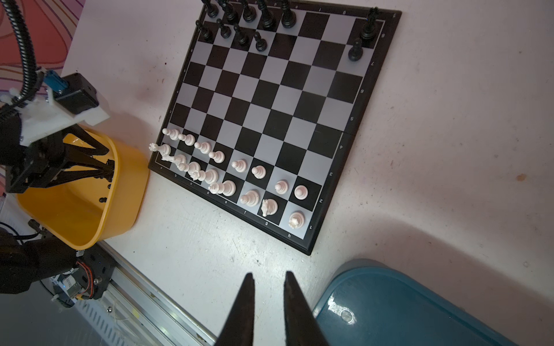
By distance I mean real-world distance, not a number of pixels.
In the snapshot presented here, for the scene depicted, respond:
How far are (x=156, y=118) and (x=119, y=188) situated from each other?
5.06 inches

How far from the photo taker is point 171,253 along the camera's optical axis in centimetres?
31.0

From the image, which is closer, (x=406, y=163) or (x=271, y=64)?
(x=406, y=163)

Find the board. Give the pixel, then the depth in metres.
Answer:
[270,98], 0.261 metres

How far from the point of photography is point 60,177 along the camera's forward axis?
0.274 metres

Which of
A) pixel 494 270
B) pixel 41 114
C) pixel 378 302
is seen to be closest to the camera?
pixel 378 302

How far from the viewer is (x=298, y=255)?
248mm

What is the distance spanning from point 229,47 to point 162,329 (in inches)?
16.55

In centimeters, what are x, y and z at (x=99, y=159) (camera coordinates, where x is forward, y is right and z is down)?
(37.3, -32.0, -2.3)

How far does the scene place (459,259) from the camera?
19.9cm

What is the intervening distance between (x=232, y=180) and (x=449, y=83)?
0.275 meters

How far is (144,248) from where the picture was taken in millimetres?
329

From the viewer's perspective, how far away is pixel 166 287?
12.14 inches

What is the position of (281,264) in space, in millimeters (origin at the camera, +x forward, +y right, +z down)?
(254, 20, 114)

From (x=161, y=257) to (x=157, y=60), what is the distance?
0.325 metres

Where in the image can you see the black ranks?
[240, 24]

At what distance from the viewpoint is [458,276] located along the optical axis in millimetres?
198

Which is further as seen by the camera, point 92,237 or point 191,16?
point 191,16

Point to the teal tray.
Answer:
[419, 300]

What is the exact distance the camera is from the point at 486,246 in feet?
0.635
